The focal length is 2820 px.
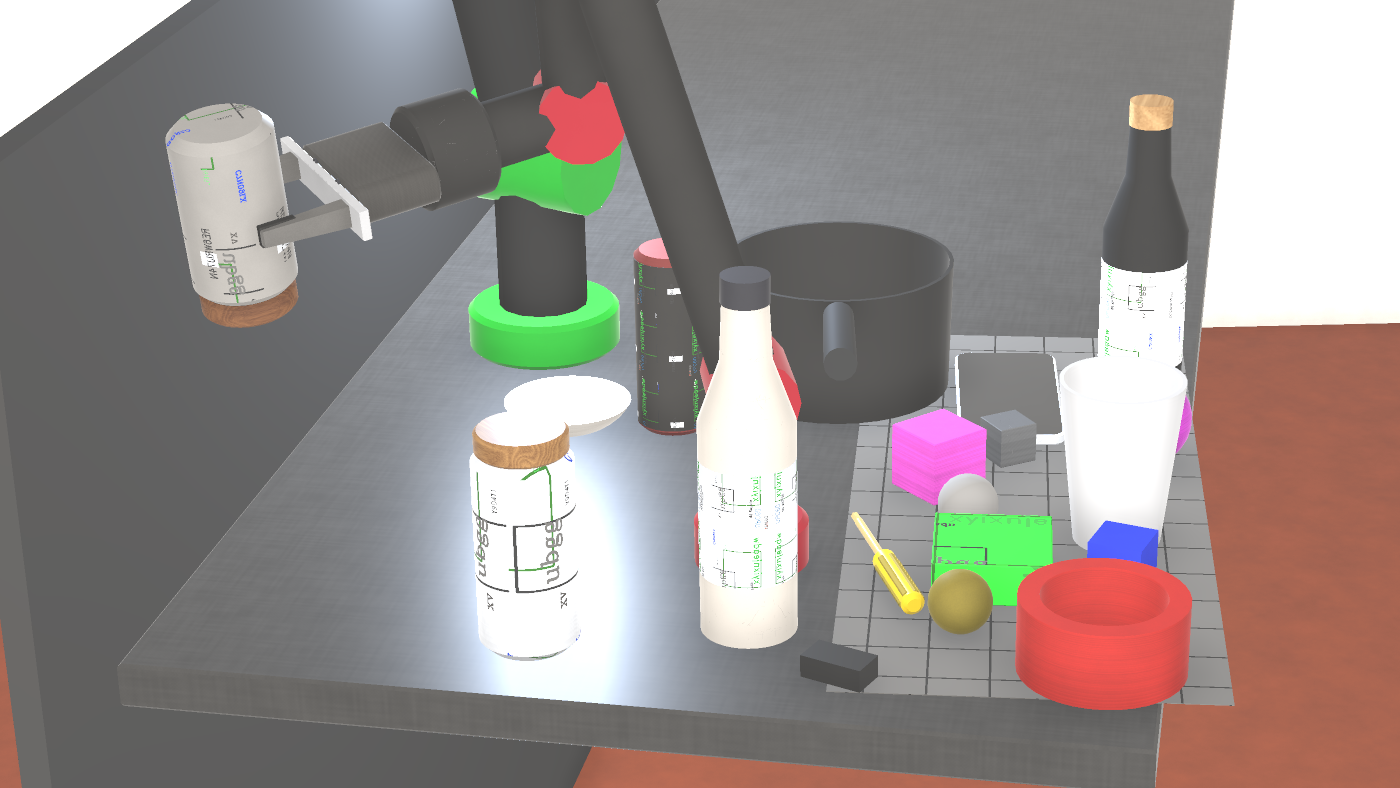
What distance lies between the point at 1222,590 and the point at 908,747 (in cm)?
201.7

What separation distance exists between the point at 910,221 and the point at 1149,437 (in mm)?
677

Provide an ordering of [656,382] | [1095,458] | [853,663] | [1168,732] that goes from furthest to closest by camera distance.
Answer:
[1168,732] → [656,382] → [1095,458] → [853,663]

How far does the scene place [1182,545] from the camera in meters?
1.829

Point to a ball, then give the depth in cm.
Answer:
(960, 601), 169.8 cm

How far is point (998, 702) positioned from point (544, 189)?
0.615 meters

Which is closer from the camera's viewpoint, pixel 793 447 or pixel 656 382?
pixel 793 447

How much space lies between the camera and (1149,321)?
198.1 centimetres

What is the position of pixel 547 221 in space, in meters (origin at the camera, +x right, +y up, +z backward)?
(-0.114, 0.129, -2.103)

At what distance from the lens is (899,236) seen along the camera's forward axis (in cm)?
212.1

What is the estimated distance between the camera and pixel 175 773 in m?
1.943

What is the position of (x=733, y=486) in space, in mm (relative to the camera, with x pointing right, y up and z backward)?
(20, -55, -1669)

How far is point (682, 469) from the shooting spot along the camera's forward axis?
76.93 inches

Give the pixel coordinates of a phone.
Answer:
(1011, 390)

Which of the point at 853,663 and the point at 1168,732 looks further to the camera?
the point at 1168,732

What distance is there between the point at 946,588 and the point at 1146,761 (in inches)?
6.95

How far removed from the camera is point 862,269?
2145 mm

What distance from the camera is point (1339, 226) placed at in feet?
14.206

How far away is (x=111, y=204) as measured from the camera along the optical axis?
69.84 inches
